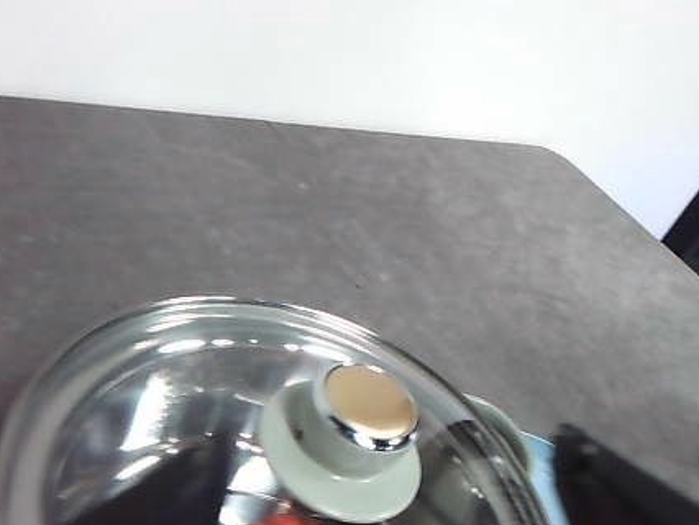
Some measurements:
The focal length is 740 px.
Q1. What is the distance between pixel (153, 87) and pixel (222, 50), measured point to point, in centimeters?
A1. around 8.2 centimetres

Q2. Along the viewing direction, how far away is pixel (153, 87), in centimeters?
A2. around 79.6 centimetres

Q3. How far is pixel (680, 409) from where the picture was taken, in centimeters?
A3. around 74.0 centimetres

